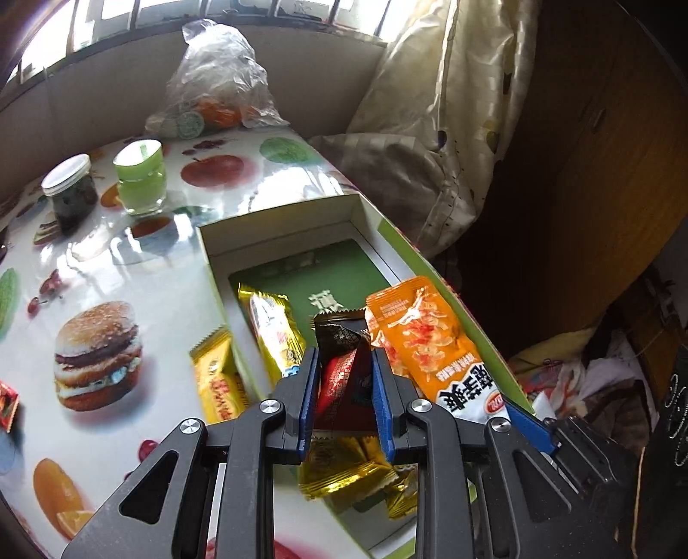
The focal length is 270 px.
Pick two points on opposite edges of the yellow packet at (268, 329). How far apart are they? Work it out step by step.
Real size: about 2.4 cm
Edge pixels: (254, 335), (293, 320)
Apparent size = sqrt((293 - 254)^2 + (335 - 320)^2) = 42 px
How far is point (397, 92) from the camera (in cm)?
49.6
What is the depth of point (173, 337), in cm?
15.1
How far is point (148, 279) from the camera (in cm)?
17.0
